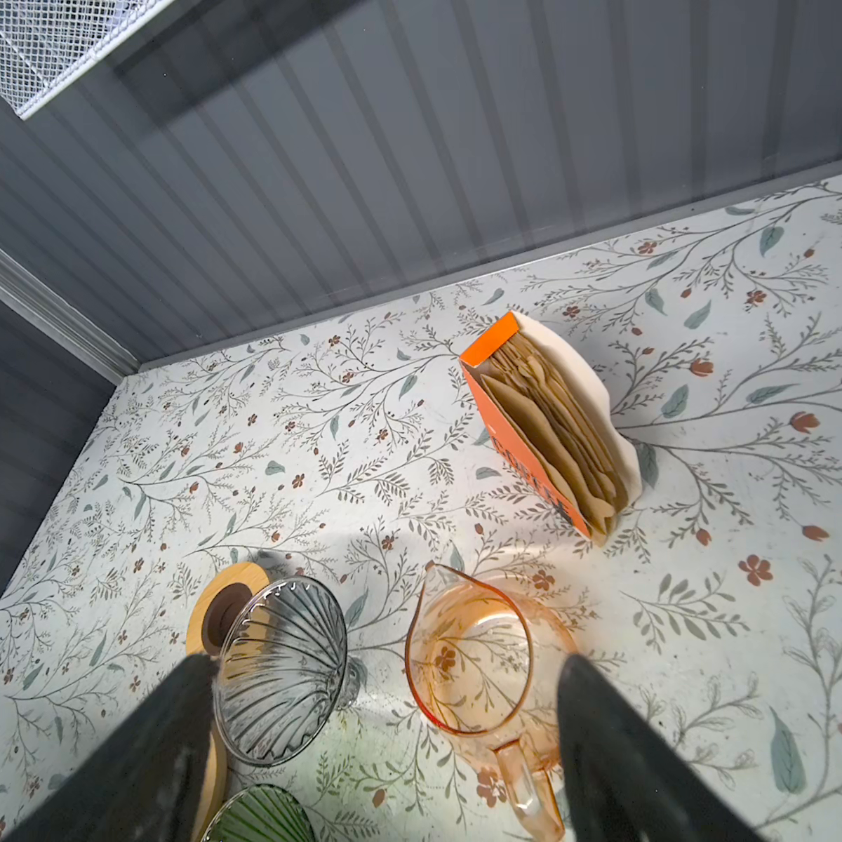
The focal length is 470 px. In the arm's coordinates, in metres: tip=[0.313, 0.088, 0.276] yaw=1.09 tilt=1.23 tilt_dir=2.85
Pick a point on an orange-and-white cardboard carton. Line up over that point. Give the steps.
Orange-and-white cardboard carton: pixel (584, 384)
Where the gripper would land: (587, 788)
Offset right in the picture ≈ 0.066 m
Offset up in the picture ≈ 0.202 m
Picture right, in the arm's axes = (cos(yaw), sin(yaw)) = (cos(1.09), sin(1.09)) = (0.462, 0.887)
Picture up, in the arm's axes = (-sin(yaw), cos(yaw)) = (-0.887, 0.462)
Move = offset right × picture right + offset up × picture up = 0.066 × (0.462, 0.887) + 0.202 × (-0.887, 0.462) = (-0.149, 0.152) m
Target = tip + move = (0.313, 0.088) + (-0.149, 0.152) = (0.164, 0.240) m
Distance to move = √((-0.149)² + 0.152²) = 0.213 m
Already lined up (within 0.02 m)? 0.213 ≥ 0.02, so no
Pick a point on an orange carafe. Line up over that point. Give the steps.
Orange carafe: pixel (490, 647)
Where the gripper would land: (587, 788)
Offset right in the picture ≈ -0.045 m
Offset up in the picture ≈ 0.078 m
Picture right, in the arm's axes = (cos(yaw), sin(yaw)) = (cos(1.09), sin(1.09)) = (0.462, 0.887)
Picture up, in the arm's axes = (-sin(yaw), cos(yaw)) = (-0.887, 0.462)
Move = offset right × picture right + offset up × picture up = -0.045 × (0.462, 0.887) + 0.078 × (-0.887, 0.462) = (-0.090, -0.004) m
Target = tip + move = (0.313, 0.088) + (-0.090, -0.004) = (0.223, 0.084) m
Distance to move = √((-0.090)² + (-0.004)²) = 0.090 m
Already lined up (within 0.02 m)? 0.090 ≥ 0.02, so no
